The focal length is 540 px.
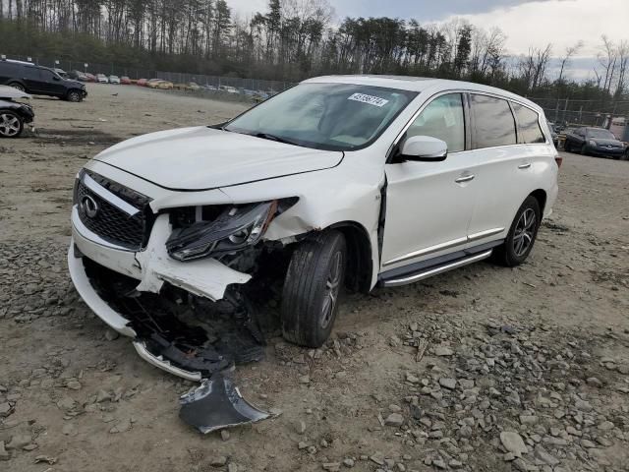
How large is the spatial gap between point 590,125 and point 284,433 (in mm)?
39699

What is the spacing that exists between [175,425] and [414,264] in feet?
7.09

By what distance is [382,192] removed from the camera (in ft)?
11.7

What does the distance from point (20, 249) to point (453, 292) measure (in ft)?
12.7

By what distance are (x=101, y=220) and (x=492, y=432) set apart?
2.54 metres

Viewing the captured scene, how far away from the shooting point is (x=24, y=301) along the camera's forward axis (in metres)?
3.81

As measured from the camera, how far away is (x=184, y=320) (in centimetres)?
347

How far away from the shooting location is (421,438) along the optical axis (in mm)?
2824

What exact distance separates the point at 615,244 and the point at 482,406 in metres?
5.21

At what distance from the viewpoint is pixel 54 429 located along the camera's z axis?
2.61 metres

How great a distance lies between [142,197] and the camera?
296 centimetres

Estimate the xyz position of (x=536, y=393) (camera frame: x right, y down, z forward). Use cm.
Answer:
(137, 98, 334)

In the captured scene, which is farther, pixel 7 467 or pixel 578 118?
pixel 578 118

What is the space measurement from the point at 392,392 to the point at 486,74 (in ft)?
220

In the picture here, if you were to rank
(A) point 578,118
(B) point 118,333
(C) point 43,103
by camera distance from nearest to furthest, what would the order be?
(B) point 118,333 → (C) point 43,103 → (A) point 578,118

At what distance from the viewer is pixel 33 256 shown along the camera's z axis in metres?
4.65

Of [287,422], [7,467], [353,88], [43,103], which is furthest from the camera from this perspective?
[43,103]

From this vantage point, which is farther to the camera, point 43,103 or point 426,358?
point 43,103

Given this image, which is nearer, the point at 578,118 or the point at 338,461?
the point at 338,461

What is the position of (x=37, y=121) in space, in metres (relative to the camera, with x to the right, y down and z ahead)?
(-8.26, -3.42, 16.09)

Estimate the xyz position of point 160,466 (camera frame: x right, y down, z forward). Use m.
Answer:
(-0.70, 1.04, 2.44)

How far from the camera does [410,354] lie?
3680 millimetres

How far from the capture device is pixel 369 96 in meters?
4.18
